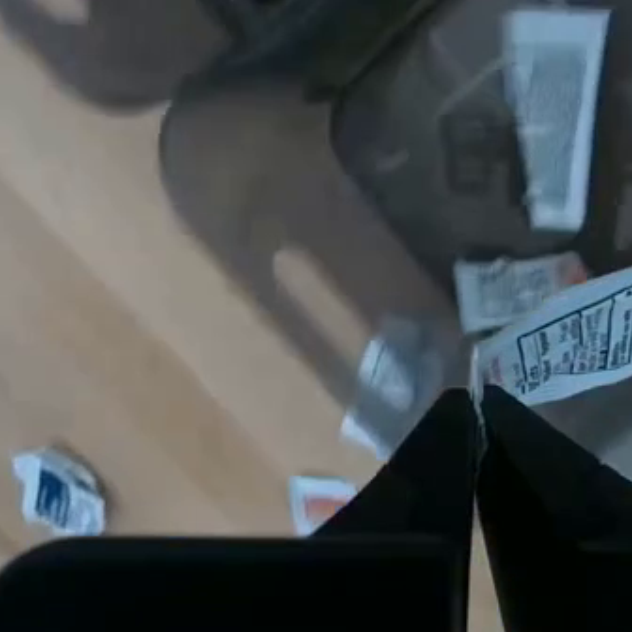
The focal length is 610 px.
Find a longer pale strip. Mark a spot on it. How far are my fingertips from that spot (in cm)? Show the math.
Where the fingertips would meet: at (465, 409), depth ≈ 10.9 cm
Longer pale strip: at (555, 89), depth ≈ 17.9 cm
Forward = object depth - fingertip depth = 17.9 - 10.9 = 7.0 cm
Right of the fingertips ≈ 3.3 cm
Down from the fingertips ≈ -8.2 cm
Total distance = sqrt(forward^2 + right^2 + down^2) = sqrt(7.0^2 + 3.3^2 + (-8.2)^2) = 11.3 cm
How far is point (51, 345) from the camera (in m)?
0.283
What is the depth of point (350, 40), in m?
0.199
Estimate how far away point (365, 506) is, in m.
0.064
